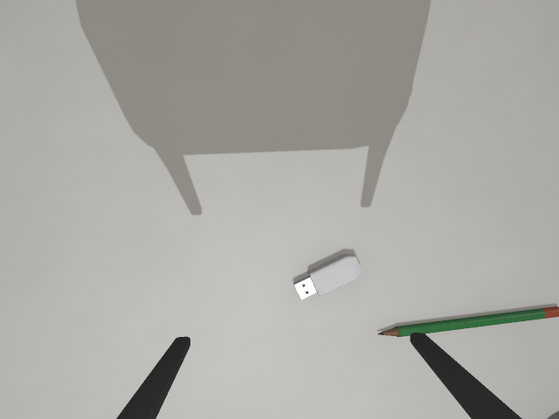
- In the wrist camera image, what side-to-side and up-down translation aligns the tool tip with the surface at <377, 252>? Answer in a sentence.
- 61 millimeters to the right and 12 millimeters up should do it.
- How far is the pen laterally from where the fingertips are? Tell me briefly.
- About 129 millimeters to the right.
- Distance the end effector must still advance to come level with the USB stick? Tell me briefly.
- 93 millimeters in the pointing direction.
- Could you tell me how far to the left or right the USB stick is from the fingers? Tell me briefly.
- Approximately 26 millimeters to the right.
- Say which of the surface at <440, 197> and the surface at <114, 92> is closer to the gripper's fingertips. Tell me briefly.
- Looks like the surface at <440, 197>.
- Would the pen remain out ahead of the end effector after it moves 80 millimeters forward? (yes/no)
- Yes
